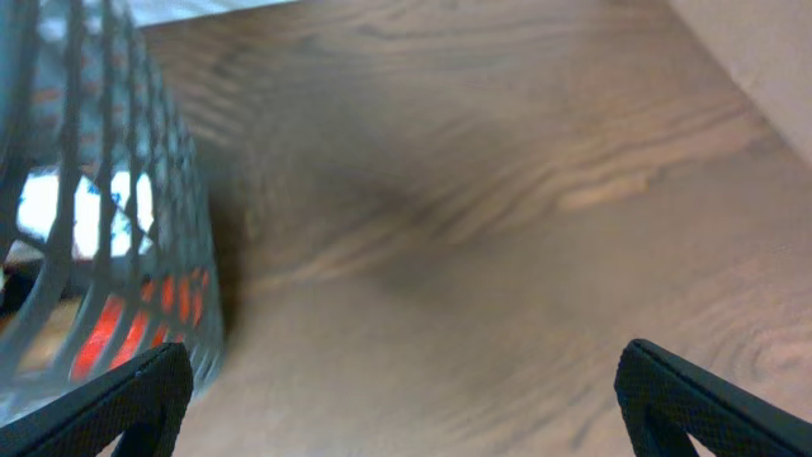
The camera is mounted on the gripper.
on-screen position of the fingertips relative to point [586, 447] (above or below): Above.
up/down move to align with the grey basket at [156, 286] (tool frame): Down: 0.035m.
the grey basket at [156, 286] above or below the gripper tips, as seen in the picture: Above.
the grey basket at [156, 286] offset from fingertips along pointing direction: 0.091m.
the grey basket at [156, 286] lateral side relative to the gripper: Left.
